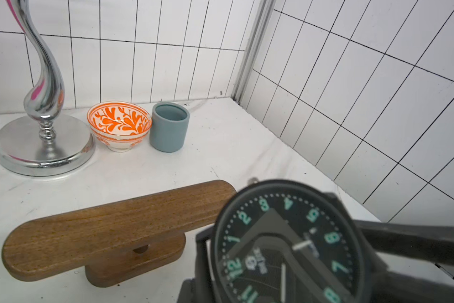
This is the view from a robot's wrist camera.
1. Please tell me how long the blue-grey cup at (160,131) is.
101 mm.
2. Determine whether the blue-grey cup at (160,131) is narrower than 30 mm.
No.
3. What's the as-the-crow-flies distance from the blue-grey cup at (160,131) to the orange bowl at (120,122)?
92 mm.
